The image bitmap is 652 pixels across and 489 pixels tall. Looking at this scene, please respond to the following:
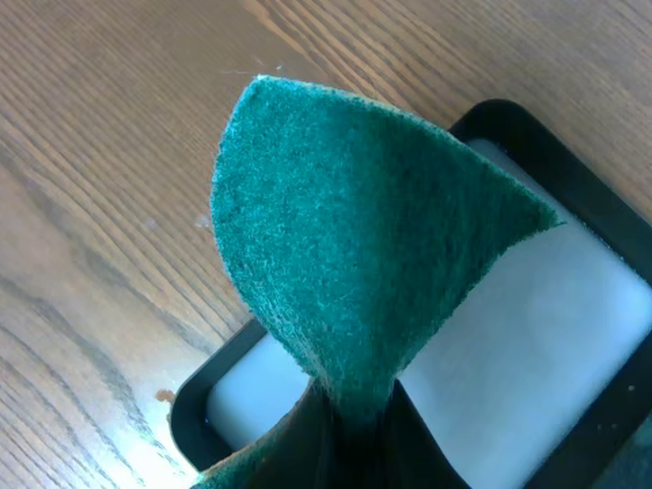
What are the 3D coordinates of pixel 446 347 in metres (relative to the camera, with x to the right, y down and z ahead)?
(0.074, 0.063, 0.265)

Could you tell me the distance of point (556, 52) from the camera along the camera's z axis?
30.5cm

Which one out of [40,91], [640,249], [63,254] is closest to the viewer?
[640,249]

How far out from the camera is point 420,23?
1.017 ft

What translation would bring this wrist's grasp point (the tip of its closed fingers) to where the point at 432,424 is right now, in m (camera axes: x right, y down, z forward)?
(0.057, 0.073, 0.161)

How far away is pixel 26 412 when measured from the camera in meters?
0.263

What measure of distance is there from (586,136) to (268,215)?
0.961 feet

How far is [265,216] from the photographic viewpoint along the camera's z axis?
0.272 ft

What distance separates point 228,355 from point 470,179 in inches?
8.31

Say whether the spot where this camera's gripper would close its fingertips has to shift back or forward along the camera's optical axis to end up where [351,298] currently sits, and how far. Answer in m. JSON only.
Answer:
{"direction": "back", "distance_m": 0.017}

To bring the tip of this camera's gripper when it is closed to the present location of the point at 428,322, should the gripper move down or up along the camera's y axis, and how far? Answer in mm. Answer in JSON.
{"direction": "up", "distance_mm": 19}

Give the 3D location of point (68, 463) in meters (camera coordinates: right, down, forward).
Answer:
(-0.145, 0.124, 0.258)

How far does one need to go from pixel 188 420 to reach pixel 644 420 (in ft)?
0.890

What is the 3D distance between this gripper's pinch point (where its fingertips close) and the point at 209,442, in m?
0.191

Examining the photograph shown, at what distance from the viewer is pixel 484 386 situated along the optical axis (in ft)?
0.851

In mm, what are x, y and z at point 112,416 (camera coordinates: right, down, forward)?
(-123, 99, 262)

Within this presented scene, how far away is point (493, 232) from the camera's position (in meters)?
0.082

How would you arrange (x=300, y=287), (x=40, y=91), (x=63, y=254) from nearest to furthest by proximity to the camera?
(x=300, y=287)
(x=63, y=254)
(x=40, y=91)

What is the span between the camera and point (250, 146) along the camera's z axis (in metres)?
0.085

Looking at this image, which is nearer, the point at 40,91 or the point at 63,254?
the point at 63,254

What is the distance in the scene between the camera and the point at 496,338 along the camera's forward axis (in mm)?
265

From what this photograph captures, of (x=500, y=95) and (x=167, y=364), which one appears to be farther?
(x=500, y=95)

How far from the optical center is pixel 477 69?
11.92 inches

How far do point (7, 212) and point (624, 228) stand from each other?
38.0 cm

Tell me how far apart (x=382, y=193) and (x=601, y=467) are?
10.58 inches

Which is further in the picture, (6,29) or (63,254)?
(6,29)

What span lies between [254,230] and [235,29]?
0.273 metres
